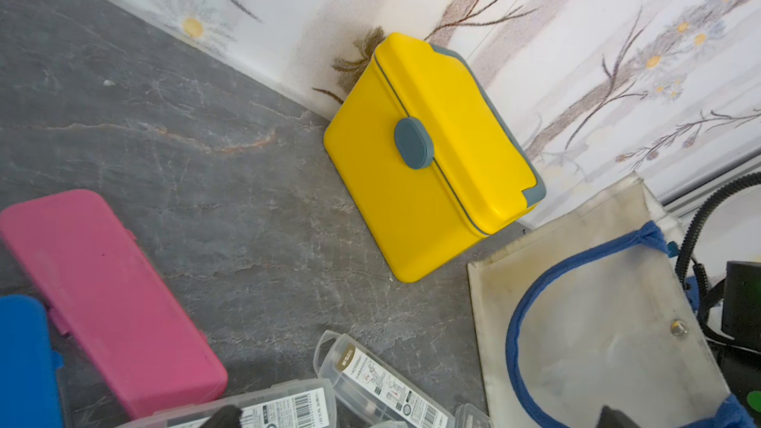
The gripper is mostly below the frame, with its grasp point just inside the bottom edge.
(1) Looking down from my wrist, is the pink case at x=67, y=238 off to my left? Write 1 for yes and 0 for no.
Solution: 1
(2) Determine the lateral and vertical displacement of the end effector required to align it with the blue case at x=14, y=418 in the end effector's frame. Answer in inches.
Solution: left 7.7, then down 2.6
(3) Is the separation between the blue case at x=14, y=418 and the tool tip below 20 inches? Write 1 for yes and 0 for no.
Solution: 1
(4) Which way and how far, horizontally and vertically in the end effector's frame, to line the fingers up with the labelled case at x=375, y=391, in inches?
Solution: left 1.4, then down 6.1
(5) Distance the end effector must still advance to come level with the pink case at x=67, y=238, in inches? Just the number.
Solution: 4.8
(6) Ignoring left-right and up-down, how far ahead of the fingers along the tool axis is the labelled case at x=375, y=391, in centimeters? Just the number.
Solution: 13.4
